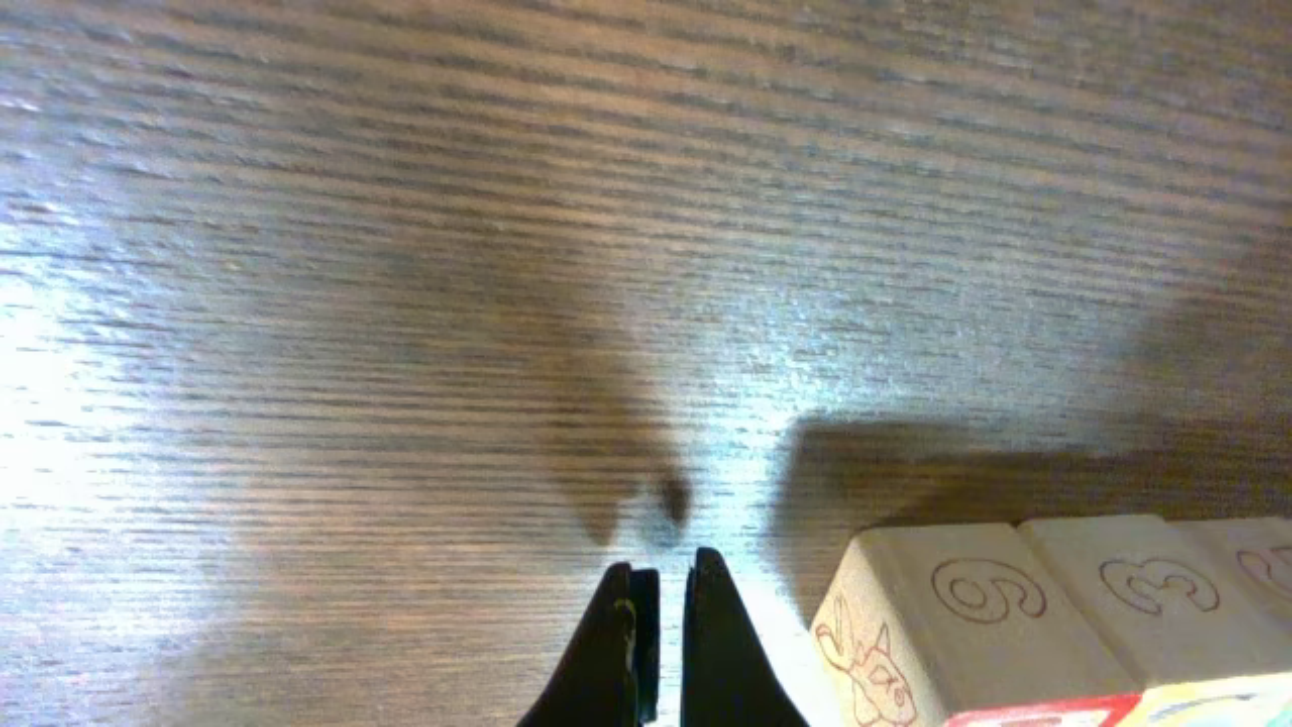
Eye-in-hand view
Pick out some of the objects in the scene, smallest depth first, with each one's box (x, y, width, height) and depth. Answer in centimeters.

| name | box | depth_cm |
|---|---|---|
| wooden number block | [812, 525, 327, 202] | 8.5 |
| wooden number block | [1019, 515, 273, 210] | 8.7 |

